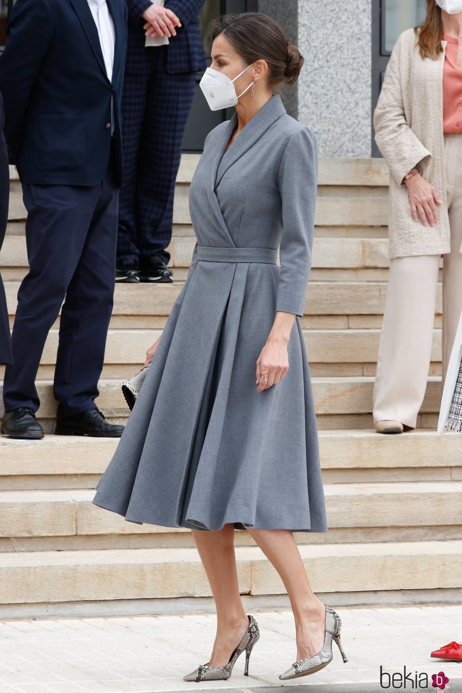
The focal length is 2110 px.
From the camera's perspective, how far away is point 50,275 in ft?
30.3

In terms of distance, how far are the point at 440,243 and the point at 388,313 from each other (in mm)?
424

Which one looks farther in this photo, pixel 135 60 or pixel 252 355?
pixel 135 60

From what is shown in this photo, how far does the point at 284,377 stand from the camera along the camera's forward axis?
246 inches

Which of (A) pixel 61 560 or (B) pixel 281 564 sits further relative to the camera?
(A) pixel 61 560

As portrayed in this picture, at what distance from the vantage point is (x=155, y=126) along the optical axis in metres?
11.4

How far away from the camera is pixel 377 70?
51.1ft

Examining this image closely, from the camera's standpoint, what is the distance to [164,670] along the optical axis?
22.0 feet

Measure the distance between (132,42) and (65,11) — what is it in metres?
2.08

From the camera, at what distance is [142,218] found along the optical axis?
37.5ft

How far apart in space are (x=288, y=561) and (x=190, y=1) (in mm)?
5635

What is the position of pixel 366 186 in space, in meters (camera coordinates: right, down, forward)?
(0.87, -1.03, 13.55)

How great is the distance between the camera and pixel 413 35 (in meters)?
10.1

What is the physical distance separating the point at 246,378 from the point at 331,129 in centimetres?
849

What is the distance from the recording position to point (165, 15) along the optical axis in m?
11.0

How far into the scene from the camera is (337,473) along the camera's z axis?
9.46 metres

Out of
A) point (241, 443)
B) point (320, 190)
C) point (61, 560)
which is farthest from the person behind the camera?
point (320, 190)

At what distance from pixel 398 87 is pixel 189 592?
3149mm

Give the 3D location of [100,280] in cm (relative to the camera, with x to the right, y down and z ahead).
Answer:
(-60, -30, 962)

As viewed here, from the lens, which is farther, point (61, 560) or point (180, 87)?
point (180, 87)

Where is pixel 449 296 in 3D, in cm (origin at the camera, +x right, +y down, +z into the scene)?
(106, -24, 1027)

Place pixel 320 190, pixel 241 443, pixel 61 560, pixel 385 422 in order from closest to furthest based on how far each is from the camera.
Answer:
pixel 241 443 < pixel 61 560 < pixel 385 422 < pixel 320 190

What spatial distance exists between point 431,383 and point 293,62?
4520 mm
